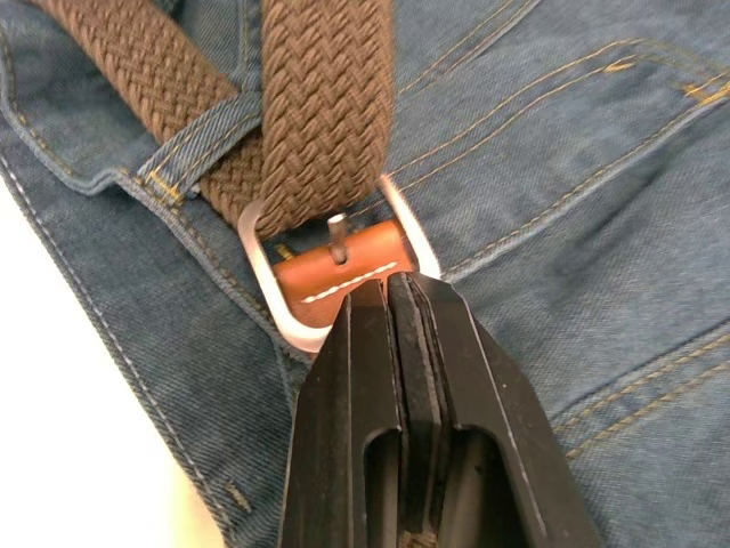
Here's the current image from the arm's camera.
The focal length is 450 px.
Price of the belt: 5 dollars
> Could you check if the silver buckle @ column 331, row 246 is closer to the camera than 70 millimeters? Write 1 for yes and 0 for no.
0
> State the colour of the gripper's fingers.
The gripper's fingers are black.
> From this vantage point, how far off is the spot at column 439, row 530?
64 millimeters.
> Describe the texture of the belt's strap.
A braided, woven texture
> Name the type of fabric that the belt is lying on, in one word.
Denim
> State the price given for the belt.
The belt's price is 5 dollars.
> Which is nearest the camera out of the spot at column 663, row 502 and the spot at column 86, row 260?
Looks like the spot at column 663, row 502.
